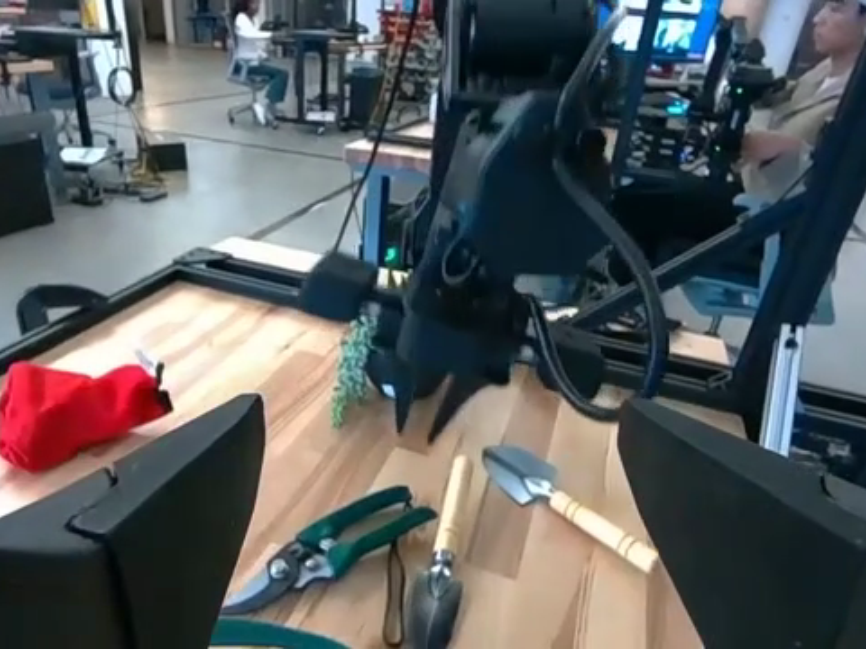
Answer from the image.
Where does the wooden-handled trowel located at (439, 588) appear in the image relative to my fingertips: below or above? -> below
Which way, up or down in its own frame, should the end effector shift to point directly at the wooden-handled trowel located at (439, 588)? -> down
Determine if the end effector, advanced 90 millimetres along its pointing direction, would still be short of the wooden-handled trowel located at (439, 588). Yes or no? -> yes
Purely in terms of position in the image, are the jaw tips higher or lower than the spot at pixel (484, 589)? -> higher
